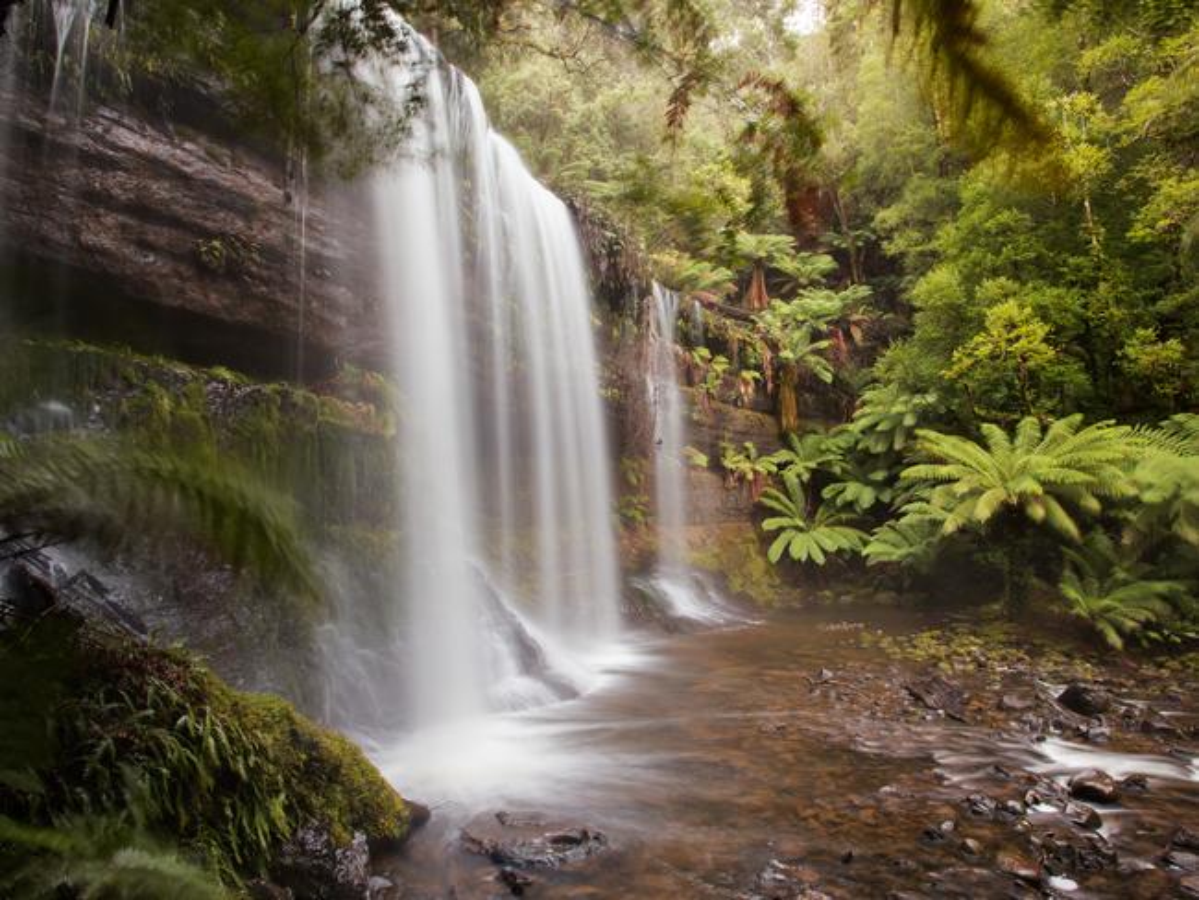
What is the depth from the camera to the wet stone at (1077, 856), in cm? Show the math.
Opposite edges: (1040, 851), (1117, 854)
Physical size across the view ≈ 32.3 cm
Apparent size = sqrt((1117 - 1040)^2 + (854 - 851)^2) = 77 px
Focal length ≈ 730 px
Distance = focal length * physical size / apparent size = 730 * 32.3 / 77 = 306.2 cm
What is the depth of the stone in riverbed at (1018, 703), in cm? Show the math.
Opposite edges: (999, 702), (1034, 703)
Physical size across the view ≈ 26.4 cm
Apparent size = sqrt((1034 - 999)^2 + (703 - 702)^2) = 35 px
Distance = focal length * physical size / apparent size = 730 * 26.4 / 35 = 550.6 cm
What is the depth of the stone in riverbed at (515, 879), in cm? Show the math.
Opposite edges: (500, 867), (527, 892)
Physical size across the view ≈ 14.8 cm
Apparent size = sqrt((527 - 500)^2 + (892 - 867)^2) = 37 px
Distance = focal length * physical size / apparent size = 730 * 14.8 / 37 = 292.0 cm
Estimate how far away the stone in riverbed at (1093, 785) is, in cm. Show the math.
Opposite edges: (1067, 783), (1118, 790)
Physical size across the view ≈ 26.2 cm
Apparent size = sqrt((1118 - 1067)^2 + (790 - 783)^2) = 51 px
Distance = focal length * physical size / apparent size = 730 * 26.2 / 51 = 375.0 cm
